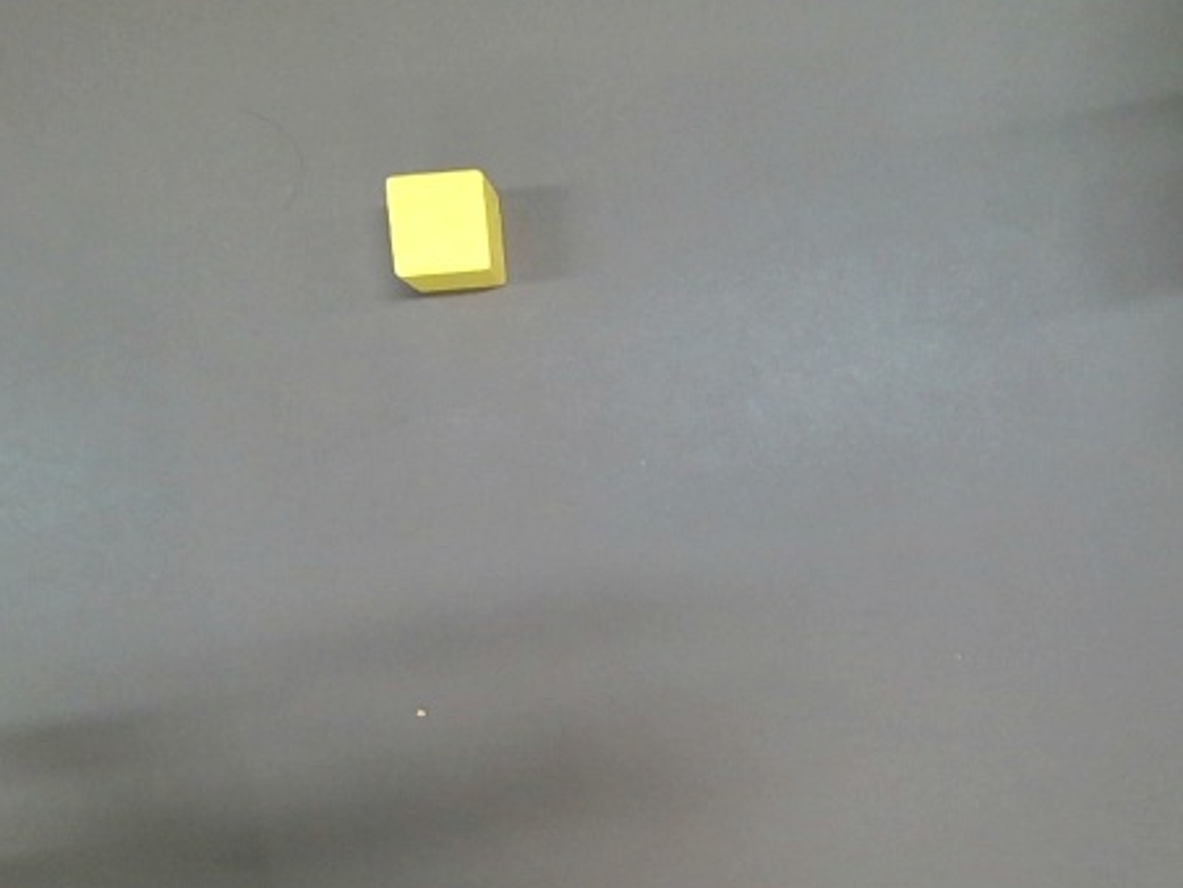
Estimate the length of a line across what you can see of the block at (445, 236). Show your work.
True size: about 6.0 cm
Endpoints: (440, 170), (451, 292)
Size in pixels = sqrt((451 - 440)^2 + (292 - 170)^2) = 122 px
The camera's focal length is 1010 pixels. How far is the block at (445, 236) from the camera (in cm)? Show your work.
Distance = focal length * true size / size in pixels = 1010 * 6.0 / 122 = 49.7 cm
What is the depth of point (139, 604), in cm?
58.5
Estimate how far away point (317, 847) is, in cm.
60.2
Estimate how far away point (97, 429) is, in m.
0.572
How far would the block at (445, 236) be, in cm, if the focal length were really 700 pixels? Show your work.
Distance = focal length * true size / size in pixels = 700 * 6.0 / 122 = 34.4 cm
